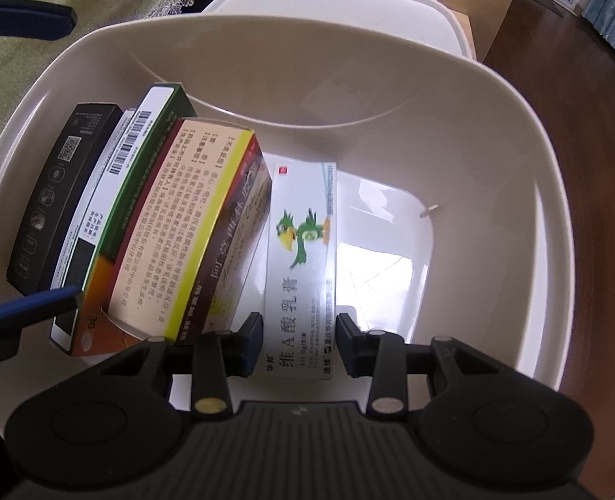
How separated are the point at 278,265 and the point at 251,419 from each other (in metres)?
0.10

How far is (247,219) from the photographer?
0.16 metres

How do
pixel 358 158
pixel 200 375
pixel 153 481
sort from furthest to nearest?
pixel 358 158
pixel 200 375
pixel 153 481

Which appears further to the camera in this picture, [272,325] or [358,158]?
[358,158]

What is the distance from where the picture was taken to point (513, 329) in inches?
3.51

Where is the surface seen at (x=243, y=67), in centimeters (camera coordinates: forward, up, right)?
(14.1, 10.0, -3.5)

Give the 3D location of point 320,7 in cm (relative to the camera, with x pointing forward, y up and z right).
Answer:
(26.3, 27.8, 1.8)

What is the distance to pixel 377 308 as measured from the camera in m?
0.19

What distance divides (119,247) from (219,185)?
0.06 meters

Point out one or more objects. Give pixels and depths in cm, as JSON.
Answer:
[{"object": "yellow-and-maroon box", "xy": [184, 230], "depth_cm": 11.9}, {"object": "black box", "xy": [63, 189], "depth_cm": 12.5}, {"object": "green-and-white barcode box", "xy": [144, 136], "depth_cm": 12.0}, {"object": "green parrot", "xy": [302, 250], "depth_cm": 14.7}, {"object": "white bin", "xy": [549, 189], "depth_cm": 8.6}]

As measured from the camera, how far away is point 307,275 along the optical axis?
5.69 inches

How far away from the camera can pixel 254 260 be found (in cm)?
18.8

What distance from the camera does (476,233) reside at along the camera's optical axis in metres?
0.14

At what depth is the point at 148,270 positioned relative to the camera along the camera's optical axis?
0.12 metres

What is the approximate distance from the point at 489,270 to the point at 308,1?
0.35m

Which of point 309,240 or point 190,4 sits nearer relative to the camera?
point 309,240

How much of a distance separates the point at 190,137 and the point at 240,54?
2.11 inches

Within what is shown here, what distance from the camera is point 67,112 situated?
5.29 inches
